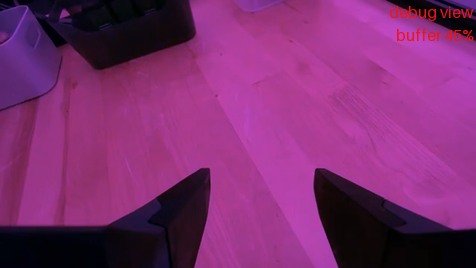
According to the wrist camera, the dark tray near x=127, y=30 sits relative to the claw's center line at 3.0 inches up.
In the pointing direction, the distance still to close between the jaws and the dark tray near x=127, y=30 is 10.9 inches.
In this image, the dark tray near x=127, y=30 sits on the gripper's left.
